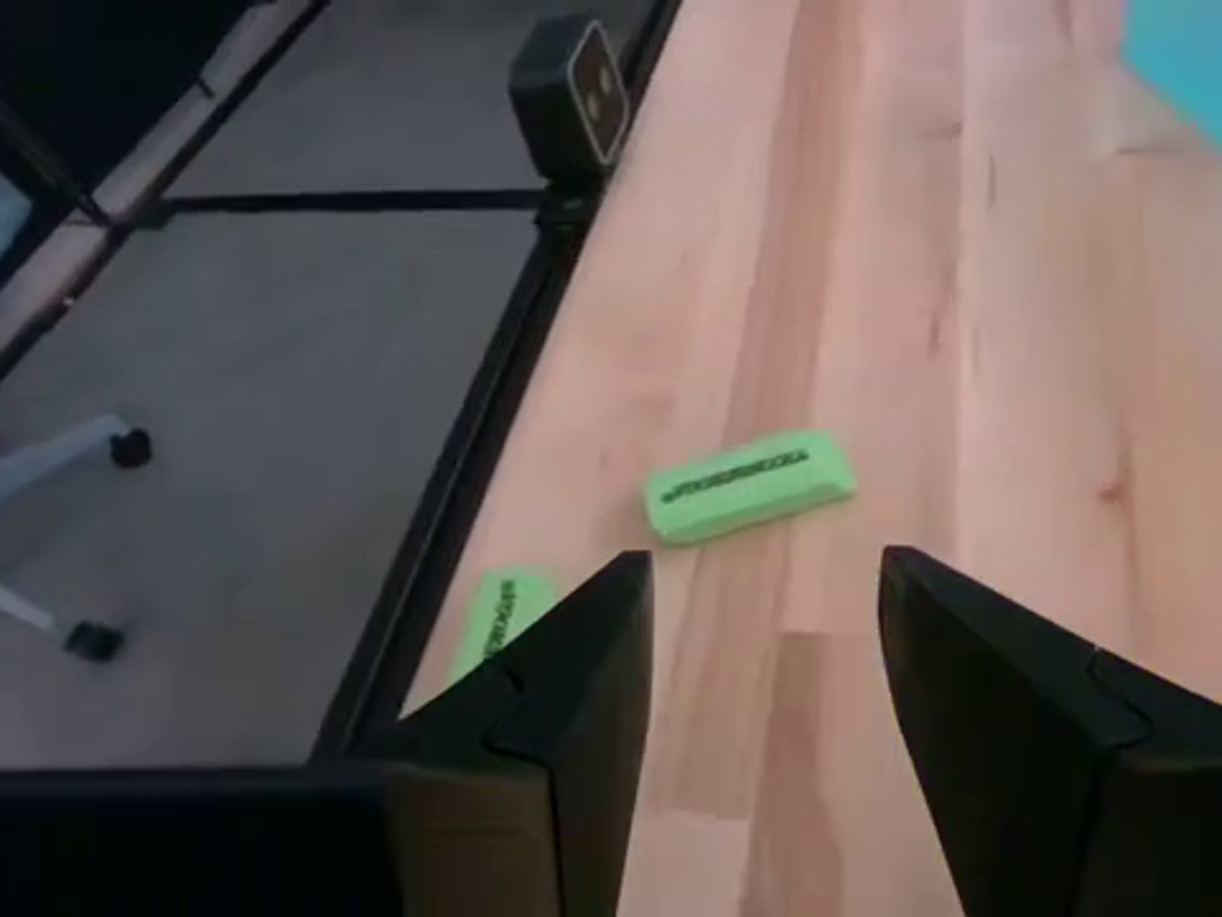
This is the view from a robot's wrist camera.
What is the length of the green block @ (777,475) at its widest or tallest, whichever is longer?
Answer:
Roughly 5.7 centimetres.
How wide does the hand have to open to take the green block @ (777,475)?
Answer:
Roughly 2.2 centimetres.
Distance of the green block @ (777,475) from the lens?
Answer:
Roughly 23.2 centimetres.
